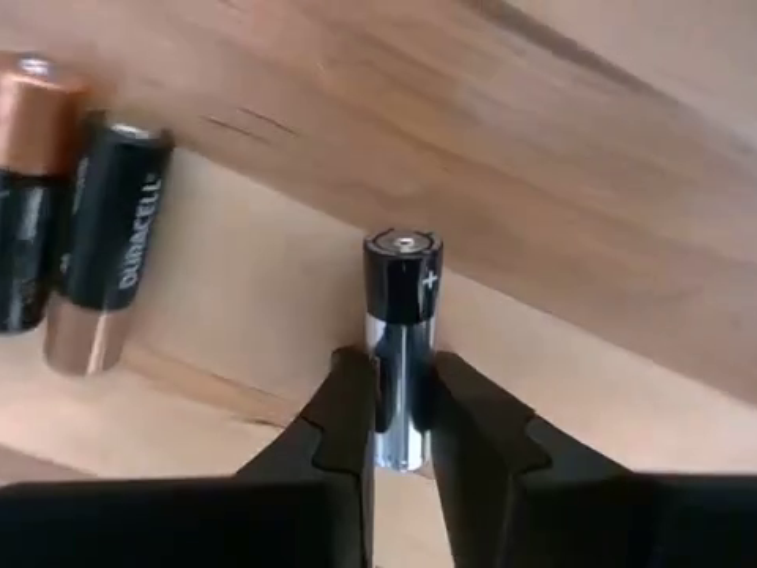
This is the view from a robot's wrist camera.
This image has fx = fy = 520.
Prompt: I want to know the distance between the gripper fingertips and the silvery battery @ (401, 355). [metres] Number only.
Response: 0.013

